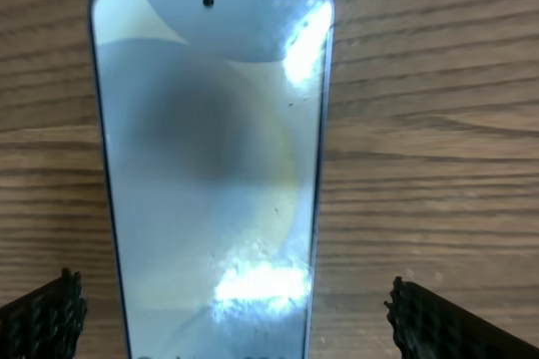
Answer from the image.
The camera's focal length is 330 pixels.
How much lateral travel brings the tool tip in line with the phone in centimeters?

left: 0.8 cm

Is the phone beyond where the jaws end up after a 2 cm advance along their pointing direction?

yes

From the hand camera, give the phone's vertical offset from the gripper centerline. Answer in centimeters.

up: 6.0 cm

